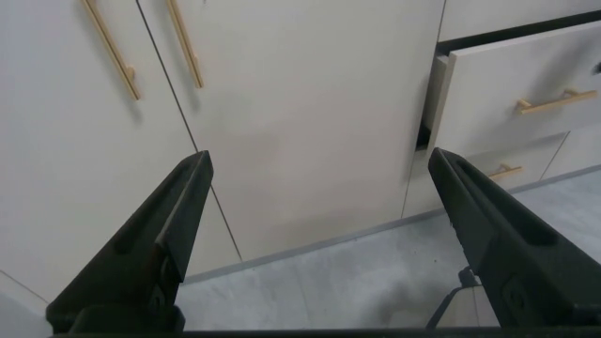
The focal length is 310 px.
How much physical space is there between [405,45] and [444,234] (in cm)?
62.8

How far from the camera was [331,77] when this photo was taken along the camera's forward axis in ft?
1.245

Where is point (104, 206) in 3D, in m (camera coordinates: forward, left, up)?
(0.429, 0.275, -0.046)

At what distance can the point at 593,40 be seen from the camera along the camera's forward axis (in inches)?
16.61

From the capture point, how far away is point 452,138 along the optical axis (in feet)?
1.582

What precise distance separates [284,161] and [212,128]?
0.366ft

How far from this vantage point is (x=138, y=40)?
312 mm

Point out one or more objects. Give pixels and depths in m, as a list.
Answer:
- open drawer (526, 103): 0.461 m

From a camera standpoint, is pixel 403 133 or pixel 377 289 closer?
pixel 403 133

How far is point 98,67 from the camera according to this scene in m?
0.319

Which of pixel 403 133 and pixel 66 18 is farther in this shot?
pixel 403 133

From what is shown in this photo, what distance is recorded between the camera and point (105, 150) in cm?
37.7

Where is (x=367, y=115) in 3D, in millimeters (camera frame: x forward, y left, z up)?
(424, -95, 80)

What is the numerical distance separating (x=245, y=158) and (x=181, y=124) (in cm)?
9.5

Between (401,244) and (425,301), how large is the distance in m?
0.155

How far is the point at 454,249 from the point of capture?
808 millimetres

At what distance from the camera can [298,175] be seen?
0.464 metres

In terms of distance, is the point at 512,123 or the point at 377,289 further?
the point at 377,289
